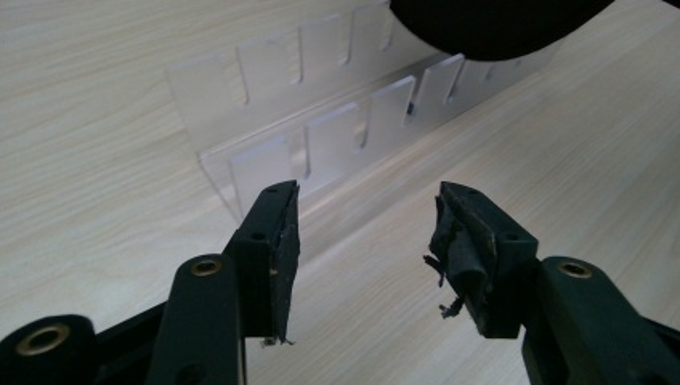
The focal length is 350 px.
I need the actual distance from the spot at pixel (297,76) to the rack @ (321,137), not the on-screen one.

The distance is about 8 cm.

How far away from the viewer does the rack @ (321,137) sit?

Approximately 17 cm.

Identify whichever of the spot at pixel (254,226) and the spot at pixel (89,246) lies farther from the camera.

The spot at pixel (89,246) is further away.

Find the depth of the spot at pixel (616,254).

22 cm, roughly.

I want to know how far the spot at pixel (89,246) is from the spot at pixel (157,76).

About 14 cm apart.

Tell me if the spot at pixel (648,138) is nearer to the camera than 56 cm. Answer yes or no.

Yes

